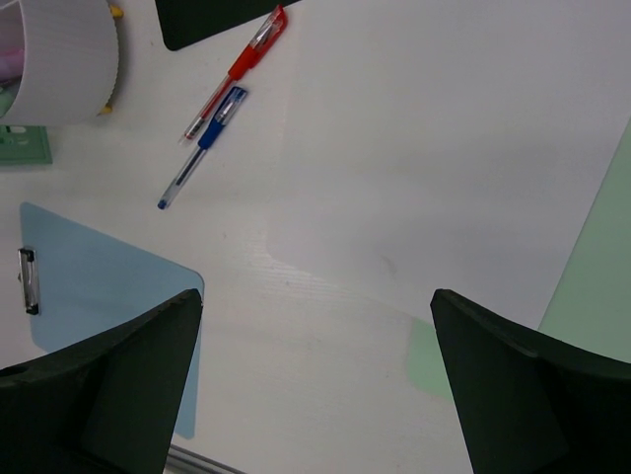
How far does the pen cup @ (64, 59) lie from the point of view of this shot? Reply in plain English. The camera is separated from the pen cup @ (64, 59) by 307 mm.
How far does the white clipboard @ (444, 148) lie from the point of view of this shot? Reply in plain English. The camera is separated from the white clipboard @ (444, 148) by 260 mm.
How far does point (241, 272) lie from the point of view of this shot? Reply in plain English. The camera is separated from point (241, 272) by 362 mm.
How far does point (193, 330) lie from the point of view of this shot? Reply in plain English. The camera is separated from point (193, 330) by 142 mm.
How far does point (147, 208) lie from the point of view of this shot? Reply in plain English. The camera is separated from point (147, 208) by 399 mm.
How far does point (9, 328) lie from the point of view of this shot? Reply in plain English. The camera is separated from point (9, 328) by 586 mm.
